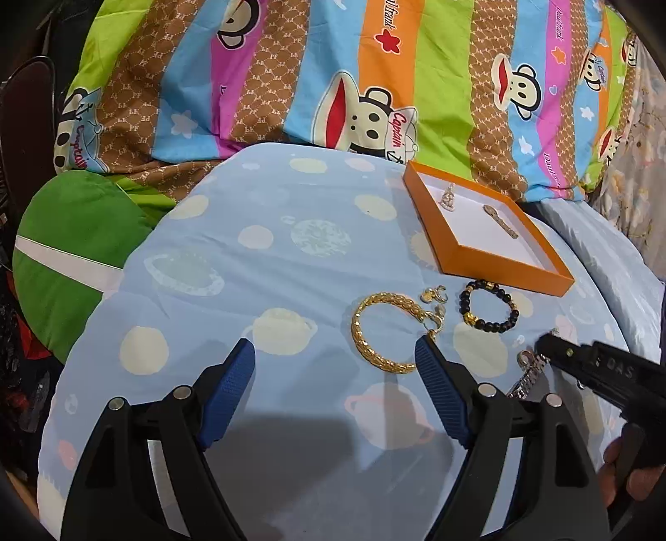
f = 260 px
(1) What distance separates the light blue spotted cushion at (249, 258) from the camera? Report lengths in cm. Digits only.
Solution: 18.7
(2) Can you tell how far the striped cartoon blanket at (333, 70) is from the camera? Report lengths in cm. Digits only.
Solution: 37.3
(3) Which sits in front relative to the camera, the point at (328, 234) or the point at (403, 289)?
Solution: point at (403, 289)
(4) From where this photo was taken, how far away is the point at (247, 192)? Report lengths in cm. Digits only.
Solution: 25.5
